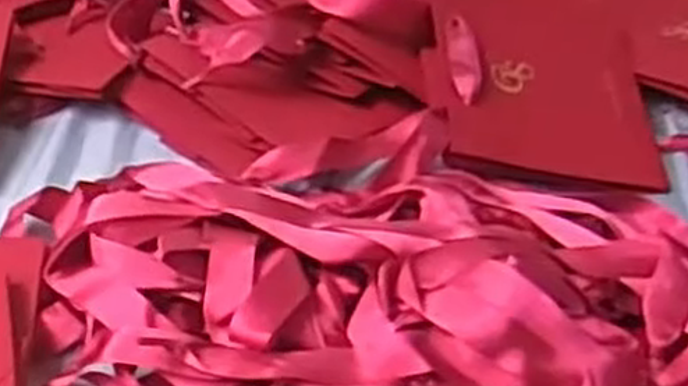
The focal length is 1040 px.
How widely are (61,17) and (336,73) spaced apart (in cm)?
19.6

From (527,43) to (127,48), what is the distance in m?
0.25

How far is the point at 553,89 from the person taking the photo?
64.3cm

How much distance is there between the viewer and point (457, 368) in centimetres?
44.0

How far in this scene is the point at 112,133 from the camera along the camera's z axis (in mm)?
617

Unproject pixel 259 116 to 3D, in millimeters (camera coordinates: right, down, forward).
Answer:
(-51, -45, 622)

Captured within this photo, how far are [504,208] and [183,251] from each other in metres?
0.18

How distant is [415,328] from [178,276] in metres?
0.11

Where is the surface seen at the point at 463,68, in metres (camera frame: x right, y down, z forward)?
(0.067, -0.070, 0.613)

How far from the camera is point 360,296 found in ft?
1.55

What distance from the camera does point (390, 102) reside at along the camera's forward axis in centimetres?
64.6

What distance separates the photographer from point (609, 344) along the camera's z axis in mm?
448

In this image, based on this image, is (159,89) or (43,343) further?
(159,89)

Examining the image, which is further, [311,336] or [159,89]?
[159,89]

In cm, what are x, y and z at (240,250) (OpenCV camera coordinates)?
(-4.7, 2.6, 47.0)

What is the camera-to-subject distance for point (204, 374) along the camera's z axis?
43.0 centimetres

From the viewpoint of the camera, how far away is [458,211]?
0.52 m

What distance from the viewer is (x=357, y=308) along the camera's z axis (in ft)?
1.54

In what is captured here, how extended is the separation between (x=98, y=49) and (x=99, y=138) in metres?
0.07

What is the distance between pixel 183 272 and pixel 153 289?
16 millimetres
